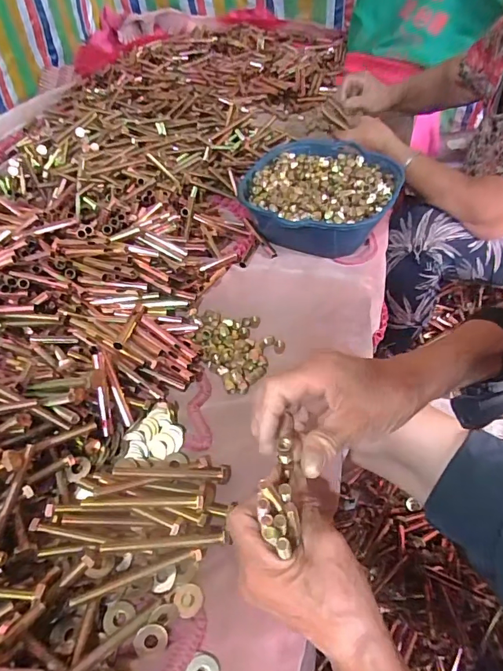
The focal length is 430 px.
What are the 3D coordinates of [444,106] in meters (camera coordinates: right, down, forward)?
(0.424, -0.504, 0.951)

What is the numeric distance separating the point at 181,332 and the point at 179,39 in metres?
1.09

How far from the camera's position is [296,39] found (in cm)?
122.5

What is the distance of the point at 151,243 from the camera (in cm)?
58.5

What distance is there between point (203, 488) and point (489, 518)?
346 mm

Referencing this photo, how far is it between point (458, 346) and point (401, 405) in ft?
0.25

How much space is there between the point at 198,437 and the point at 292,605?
0.628 ft

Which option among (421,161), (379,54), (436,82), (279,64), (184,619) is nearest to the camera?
(184,619)

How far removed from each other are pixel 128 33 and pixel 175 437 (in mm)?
1323

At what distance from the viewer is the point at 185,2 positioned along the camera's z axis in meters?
1.27

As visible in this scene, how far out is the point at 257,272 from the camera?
24.43 inches

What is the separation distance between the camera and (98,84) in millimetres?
1063

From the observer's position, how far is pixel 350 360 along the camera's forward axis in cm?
33.0

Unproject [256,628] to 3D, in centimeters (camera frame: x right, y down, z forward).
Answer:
(0.4, 22.7, 33.6)

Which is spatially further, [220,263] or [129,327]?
[220,263]

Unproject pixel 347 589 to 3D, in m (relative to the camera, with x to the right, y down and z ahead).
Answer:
(0.066, 0.174, 0.297)

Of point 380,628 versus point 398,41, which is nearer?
point 380,628

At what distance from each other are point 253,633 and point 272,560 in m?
0.08

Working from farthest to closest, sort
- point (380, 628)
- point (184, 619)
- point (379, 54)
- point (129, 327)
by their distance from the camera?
point (379, 54)
point (129, 327)
point (184, 619)
point (380, 628)

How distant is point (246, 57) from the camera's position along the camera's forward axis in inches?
45.09

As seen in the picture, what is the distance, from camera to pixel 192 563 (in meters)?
0.38

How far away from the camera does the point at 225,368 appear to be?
504mm

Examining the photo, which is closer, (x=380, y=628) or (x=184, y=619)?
(x=380, y=628)
